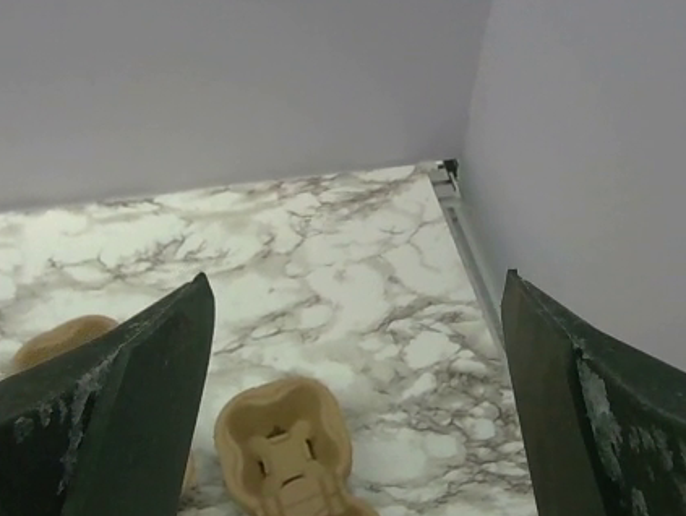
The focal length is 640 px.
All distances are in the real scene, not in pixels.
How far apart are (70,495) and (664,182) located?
0.454 m

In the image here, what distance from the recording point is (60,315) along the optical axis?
2.265 feet

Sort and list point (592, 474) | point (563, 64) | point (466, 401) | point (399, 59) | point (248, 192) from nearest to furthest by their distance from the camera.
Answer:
point (592, 474) < point (563, 64) < point (466, 401) < point (399, 59) < point (248, 192)

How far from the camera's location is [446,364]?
2.158 feet

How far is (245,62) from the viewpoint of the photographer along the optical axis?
0.679 m

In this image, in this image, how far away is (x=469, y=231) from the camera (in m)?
0.794

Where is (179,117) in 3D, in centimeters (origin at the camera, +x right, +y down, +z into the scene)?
(-18.4, -15.9, 72.0)

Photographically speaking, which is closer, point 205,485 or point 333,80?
point 205,485

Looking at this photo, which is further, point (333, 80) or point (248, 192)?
point (248, 192)

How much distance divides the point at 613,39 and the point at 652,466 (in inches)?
18.97

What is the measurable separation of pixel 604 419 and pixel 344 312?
0.615 meters

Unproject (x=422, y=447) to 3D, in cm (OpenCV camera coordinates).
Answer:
(7.5, 17.6, 60.5)

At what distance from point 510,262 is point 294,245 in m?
0.254

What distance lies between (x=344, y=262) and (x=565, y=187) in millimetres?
266

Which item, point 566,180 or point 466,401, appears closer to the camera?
point 566,180

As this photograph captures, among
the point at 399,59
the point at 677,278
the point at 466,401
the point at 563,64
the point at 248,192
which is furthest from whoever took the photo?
the point at 248,192

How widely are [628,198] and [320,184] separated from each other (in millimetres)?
416

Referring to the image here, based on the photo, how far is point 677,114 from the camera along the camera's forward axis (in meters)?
0.418

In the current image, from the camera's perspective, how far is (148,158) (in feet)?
2.492

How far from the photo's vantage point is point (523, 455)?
600 millimetres

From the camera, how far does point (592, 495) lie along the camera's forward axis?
3.49 inches

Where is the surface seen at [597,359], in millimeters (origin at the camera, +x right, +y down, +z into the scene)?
(38, 15, 95)

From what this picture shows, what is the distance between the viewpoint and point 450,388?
0.641 meters
